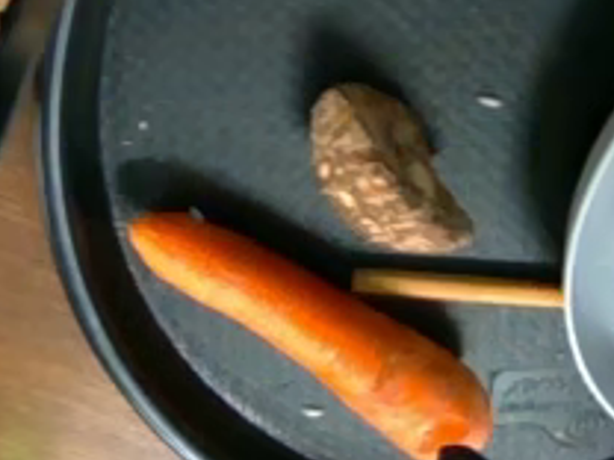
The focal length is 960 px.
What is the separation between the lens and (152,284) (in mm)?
297

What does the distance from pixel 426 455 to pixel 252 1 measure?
6.26 inches

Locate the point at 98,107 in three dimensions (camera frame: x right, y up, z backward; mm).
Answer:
(-57, 33, -257)

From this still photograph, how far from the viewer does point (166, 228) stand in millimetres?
277

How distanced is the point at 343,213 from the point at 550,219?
0.212ft

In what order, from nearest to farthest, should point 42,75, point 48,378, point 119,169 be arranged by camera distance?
point 42,75, point 119,169, point 48,378

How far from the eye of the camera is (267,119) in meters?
0.267

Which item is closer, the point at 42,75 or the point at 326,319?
the point at 42,75

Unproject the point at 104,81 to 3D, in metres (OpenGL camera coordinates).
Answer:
(-0.055, 0.040, -0.252)

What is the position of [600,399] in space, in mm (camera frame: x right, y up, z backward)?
(91, -53, -326)

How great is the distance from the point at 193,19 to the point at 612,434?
211 mm

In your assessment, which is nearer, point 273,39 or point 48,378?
point 273,39

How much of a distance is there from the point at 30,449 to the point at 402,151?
0.172 metres

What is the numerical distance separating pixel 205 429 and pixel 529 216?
12.6cm

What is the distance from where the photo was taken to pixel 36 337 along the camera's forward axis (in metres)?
0.306

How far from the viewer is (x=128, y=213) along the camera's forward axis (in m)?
0.280

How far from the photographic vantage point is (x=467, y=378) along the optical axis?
1.020ft

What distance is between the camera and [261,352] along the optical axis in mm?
317

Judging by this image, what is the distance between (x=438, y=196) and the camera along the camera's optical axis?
278 mm

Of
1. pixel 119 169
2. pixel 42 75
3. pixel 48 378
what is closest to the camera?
pixel 42 75

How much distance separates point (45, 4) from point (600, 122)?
0.157 metres

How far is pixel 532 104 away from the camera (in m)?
0.274

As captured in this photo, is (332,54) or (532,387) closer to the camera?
(332,54)
